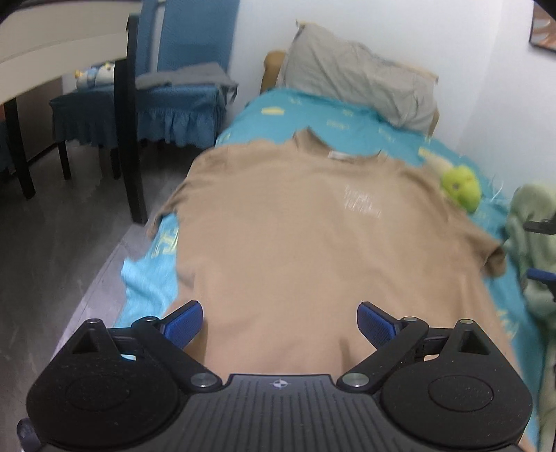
From the viewpoint, the grey pillow at pixel (361, 83) is farther than the green plush toy at pixel (460, 188) by approximately three hundred eighty-four millimetres.
As the crow flies, pixel (64, 297) to the floor at pixel (63, 250) is two hundred twelve millimetres.
In the depth comparison of pixel (261, 109) and the tan T-shirt at pixel (306, 236), the closer one is the tan T-shirt at pixel (306, 236).
From the lens, the bed at pixel (348, 129) is about seven hundred twenty-three millimetres away.
